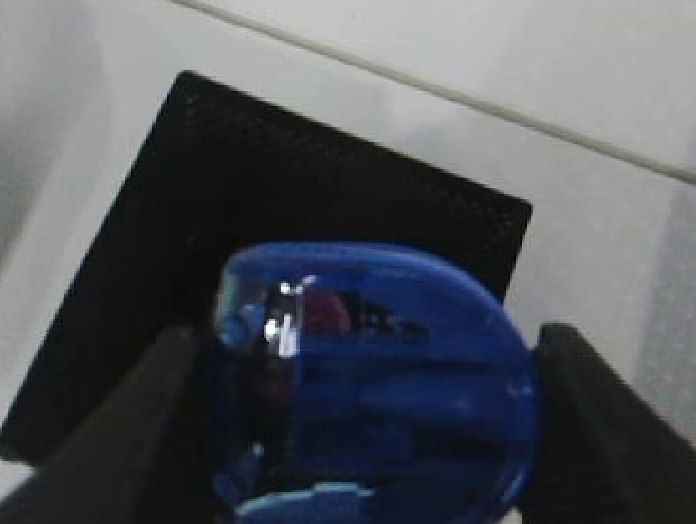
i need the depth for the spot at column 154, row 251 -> 17.0 cm
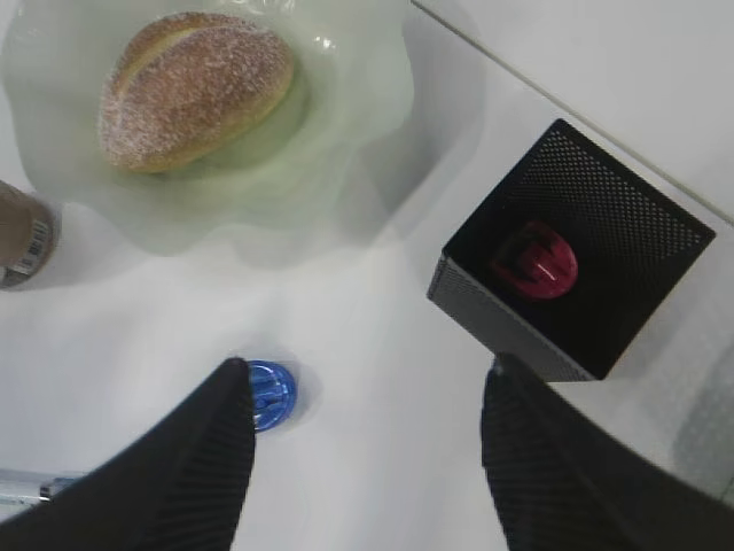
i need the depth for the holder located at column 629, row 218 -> 23.2 cm
